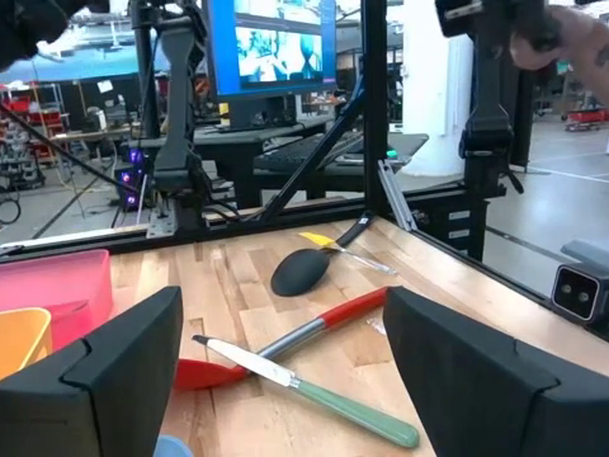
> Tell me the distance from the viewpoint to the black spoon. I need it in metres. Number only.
0.543
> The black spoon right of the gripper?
Yep
